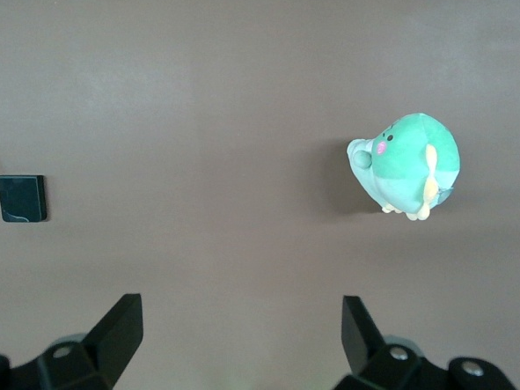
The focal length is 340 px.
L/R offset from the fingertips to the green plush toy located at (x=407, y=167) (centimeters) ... 18.0 to the right
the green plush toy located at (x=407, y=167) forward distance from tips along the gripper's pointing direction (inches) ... 9.7
